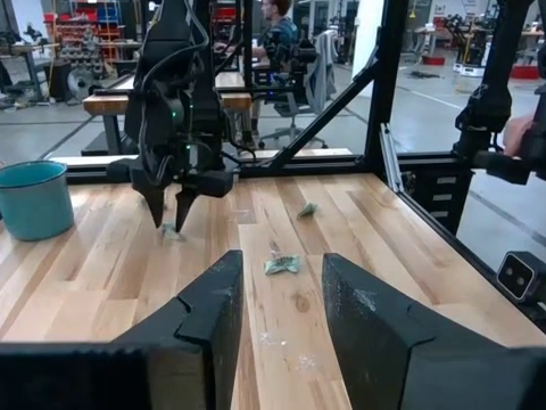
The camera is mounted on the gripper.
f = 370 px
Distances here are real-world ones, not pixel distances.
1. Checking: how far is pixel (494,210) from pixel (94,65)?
Around 4.88 m, point to point.
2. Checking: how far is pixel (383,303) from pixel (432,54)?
Around 6.26 m, point to point.
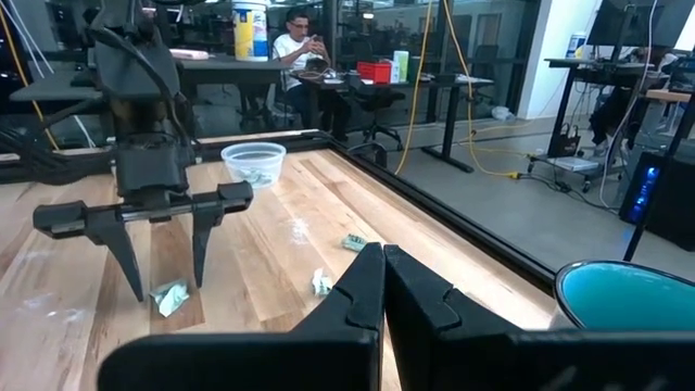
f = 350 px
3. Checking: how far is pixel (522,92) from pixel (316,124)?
Around 3.11 m, point to point.
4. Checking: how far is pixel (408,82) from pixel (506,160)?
Around 1.42 m, point to point.
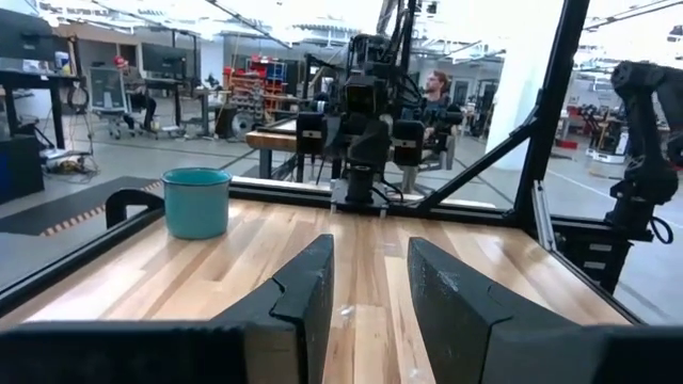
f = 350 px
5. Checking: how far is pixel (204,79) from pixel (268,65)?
Around 1.14 m, point to point.
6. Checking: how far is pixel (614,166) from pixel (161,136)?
Around 6.74 m, point to point.
